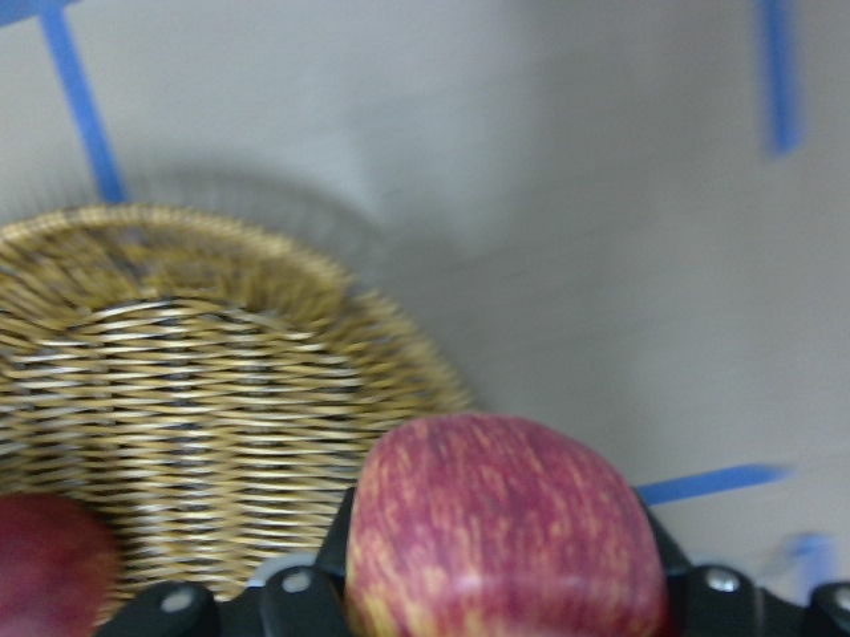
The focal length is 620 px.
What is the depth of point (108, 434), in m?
0.260
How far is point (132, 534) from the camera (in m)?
0.265
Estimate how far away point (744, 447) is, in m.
0.257
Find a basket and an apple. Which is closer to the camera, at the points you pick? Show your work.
Basket: at (205, 378), depth ≈ 25.2 cm
Apple: at (494, 530), depth ≈ 10.2 cm
Depths: 10.2 < 25.2
Closer to the camera: apple
